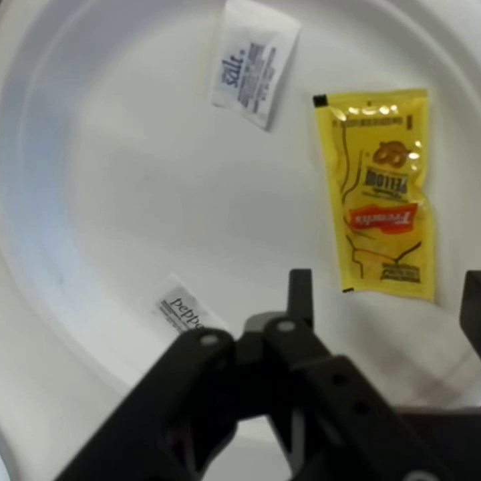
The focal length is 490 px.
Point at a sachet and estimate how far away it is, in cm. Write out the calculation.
Location: (380, 193)
Edge pixels: (330, 201), (425, 195)
Apparent span = √((425 − 330)² + (201 − 195)²) = 95 px
True span ≈ 3.4 cm
Distance from the camera = focal length × true span / apparent span = 490 × 3.4 / 95 = 17.5 cm
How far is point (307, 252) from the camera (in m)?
0.197
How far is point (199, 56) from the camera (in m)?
0.170
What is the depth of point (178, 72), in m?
0.175
